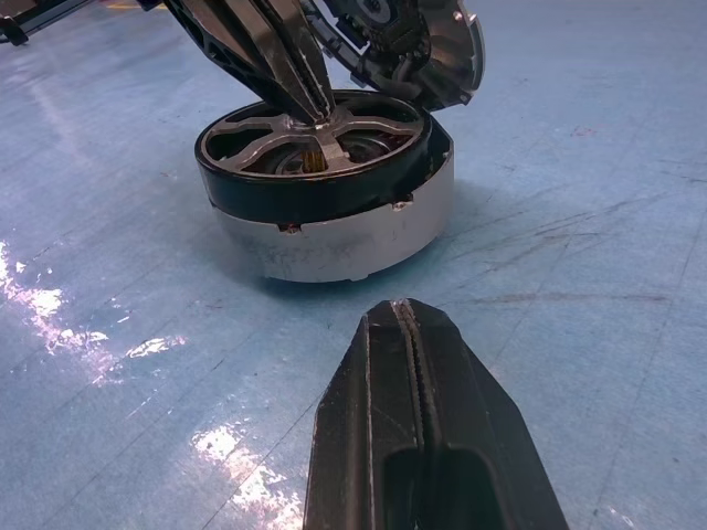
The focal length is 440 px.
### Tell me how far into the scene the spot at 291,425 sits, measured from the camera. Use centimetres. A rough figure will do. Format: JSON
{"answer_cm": 12}

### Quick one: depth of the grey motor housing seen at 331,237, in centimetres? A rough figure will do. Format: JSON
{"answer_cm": 14}

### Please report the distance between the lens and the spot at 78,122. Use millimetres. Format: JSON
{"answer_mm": 343}

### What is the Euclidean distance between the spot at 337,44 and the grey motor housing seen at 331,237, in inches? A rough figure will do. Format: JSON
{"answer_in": 4}

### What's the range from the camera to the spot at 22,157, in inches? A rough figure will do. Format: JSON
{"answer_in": 12}

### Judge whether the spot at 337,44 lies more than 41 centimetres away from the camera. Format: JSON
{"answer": false}

